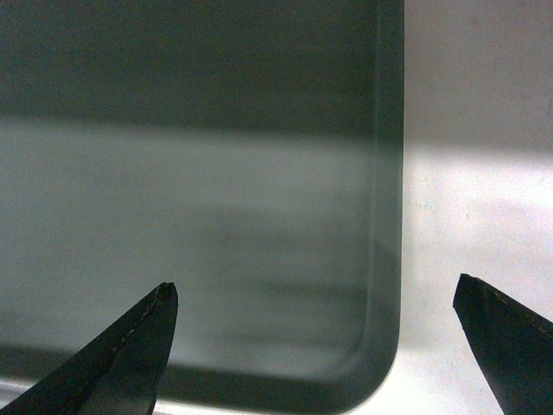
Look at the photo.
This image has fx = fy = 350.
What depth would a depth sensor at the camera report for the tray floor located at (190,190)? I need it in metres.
Looks like 0.156 meters.
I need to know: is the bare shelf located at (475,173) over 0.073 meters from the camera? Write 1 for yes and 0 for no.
1
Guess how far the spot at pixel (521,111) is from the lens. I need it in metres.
That's 0.158 meters.
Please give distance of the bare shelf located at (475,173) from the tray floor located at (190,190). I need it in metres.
About 0.129 meters.
